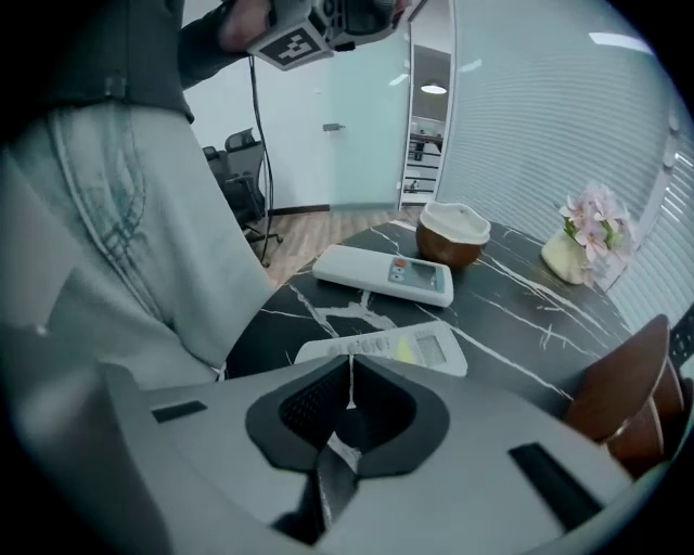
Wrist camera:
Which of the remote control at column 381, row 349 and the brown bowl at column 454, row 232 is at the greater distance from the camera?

The brown bowl.

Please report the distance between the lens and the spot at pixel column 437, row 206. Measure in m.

About 0.21m.

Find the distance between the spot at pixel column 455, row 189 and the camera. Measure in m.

About 0.84m.

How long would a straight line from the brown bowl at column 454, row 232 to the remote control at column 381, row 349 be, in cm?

About 15cm.

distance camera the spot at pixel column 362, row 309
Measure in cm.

About 17cm.

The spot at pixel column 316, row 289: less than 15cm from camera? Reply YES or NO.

NO.

